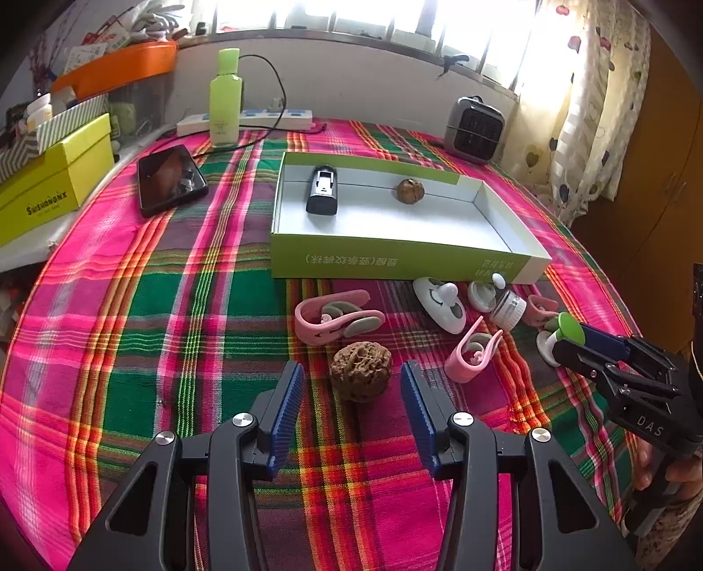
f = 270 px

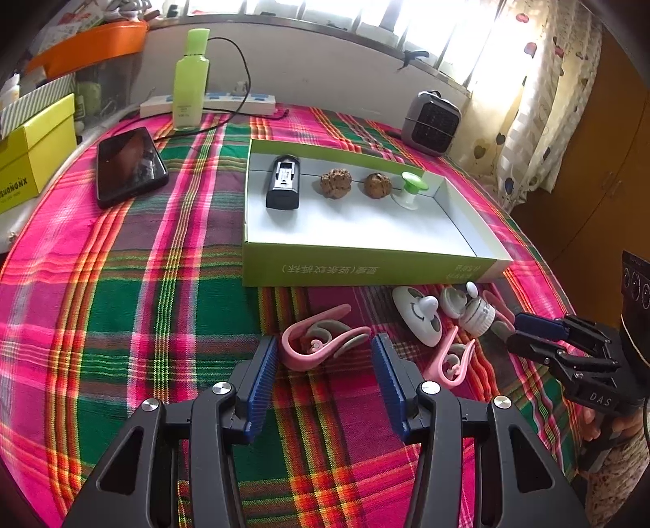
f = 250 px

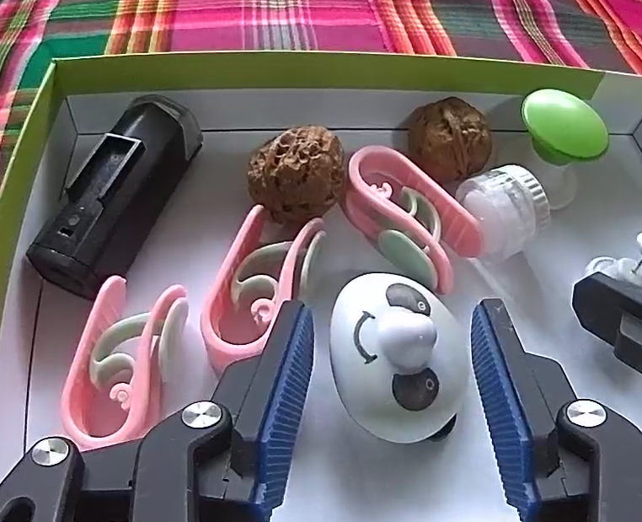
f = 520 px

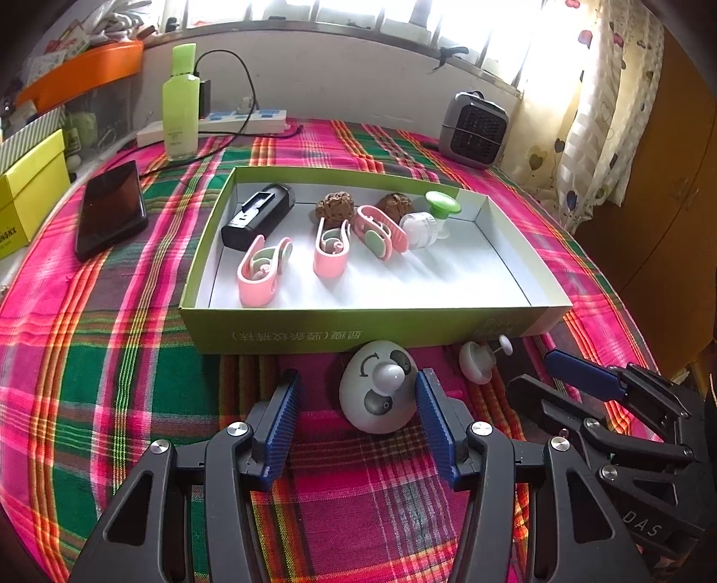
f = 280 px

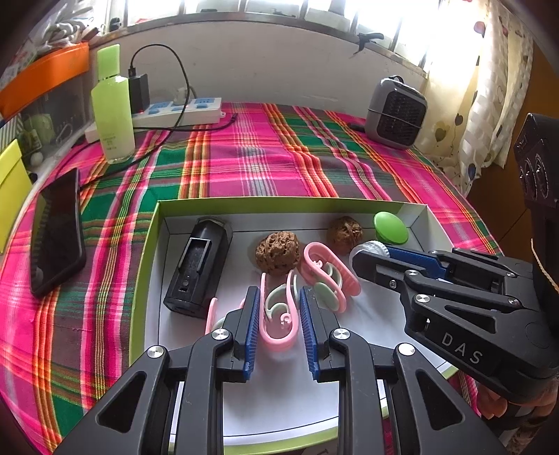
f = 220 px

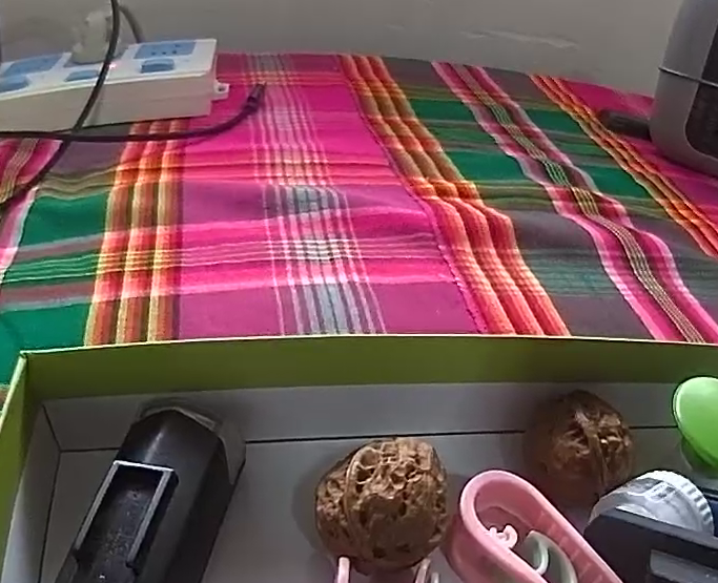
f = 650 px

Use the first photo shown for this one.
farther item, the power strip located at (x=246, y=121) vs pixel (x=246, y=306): the power strip located at (x=246, y=121)
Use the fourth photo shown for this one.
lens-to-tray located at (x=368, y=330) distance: 0.13 meters
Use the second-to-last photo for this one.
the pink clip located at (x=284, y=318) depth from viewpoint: 0.11 meters
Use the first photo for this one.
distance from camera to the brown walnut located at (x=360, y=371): 0.12 meters
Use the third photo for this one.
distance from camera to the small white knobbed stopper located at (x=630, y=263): 0.14 meters
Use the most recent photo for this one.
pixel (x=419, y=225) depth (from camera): 0.25 meters
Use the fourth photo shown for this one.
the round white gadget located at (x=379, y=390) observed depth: 0.11 meters
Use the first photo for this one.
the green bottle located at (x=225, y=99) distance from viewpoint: 0.27 meters
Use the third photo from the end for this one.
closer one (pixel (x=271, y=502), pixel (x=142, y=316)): pixel (x=271, y=502)
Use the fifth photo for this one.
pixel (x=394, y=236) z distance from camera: 0.15 meters
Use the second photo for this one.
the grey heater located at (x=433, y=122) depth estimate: 0.41 meters
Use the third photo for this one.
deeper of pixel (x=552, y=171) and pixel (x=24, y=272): pixel (x=552, y=171)
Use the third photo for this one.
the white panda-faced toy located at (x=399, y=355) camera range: 0.12 meters
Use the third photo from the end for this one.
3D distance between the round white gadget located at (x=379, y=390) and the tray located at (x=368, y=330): 0.03 meters
